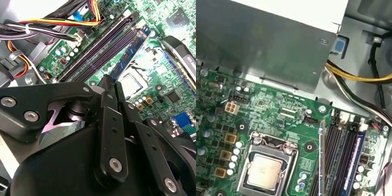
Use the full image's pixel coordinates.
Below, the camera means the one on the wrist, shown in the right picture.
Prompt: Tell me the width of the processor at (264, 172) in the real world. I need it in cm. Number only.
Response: 3.2

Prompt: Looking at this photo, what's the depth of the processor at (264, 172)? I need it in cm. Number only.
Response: 25.0

